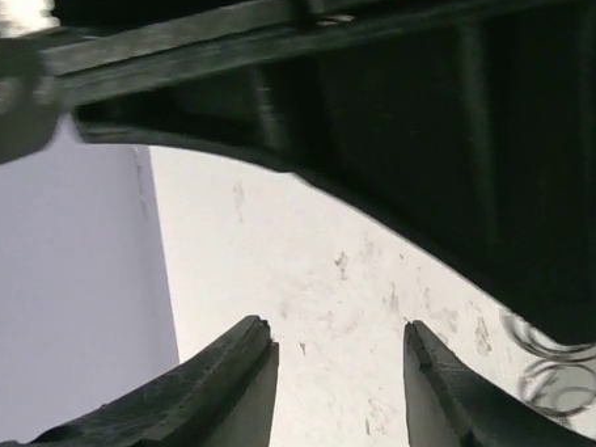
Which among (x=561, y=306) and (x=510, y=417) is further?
(x=561, y=306)

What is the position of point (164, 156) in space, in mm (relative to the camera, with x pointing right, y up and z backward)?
(-153, 76, -685)

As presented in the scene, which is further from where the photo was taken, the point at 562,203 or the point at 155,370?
the point at 155,370

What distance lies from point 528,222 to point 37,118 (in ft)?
0.399

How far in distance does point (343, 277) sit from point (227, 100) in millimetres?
324

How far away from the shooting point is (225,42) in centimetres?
9.7

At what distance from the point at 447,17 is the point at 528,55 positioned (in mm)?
18

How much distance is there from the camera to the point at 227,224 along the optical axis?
0.568 m

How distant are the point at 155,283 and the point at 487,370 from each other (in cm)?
51.6

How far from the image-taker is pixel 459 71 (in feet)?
0.334

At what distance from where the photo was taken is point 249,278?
0.541 m

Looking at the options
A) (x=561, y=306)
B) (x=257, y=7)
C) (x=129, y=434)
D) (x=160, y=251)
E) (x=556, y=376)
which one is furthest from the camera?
(x=160, y=251)

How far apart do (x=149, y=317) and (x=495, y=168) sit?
26.56 inches

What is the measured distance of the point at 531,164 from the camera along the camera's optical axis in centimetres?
10.7

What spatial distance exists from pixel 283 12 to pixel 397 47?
0.073 feet

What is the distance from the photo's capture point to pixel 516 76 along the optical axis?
10.0 cm

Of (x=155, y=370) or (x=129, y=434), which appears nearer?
(x=129, y=434)

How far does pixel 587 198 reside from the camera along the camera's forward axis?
0.108m

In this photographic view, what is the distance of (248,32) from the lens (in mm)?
97

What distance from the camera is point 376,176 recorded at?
113 millimetres

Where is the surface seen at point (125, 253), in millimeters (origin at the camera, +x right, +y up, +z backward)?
(-212, -39, -727)

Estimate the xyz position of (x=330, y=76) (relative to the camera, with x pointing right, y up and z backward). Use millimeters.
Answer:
(6, 27, -107)

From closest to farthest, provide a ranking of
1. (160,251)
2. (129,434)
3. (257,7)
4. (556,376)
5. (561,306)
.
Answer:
(129,434) → (257,7) → (561,306) → (556,376) → (160,251)
